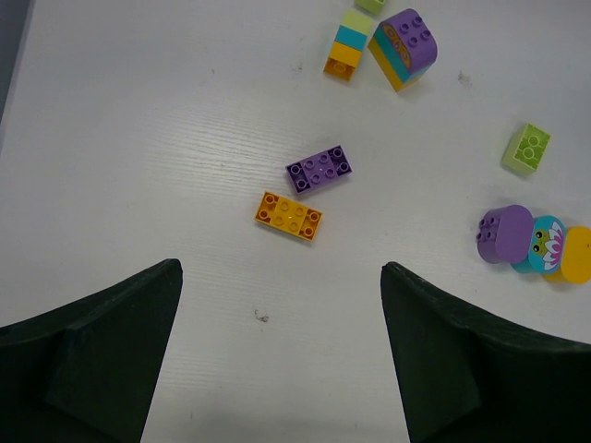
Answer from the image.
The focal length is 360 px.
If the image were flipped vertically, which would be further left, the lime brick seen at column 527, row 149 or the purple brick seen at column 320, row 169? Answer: the purple brick
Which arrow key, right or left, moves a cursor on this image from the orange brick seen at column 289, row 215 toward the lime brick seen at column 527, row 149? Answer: right
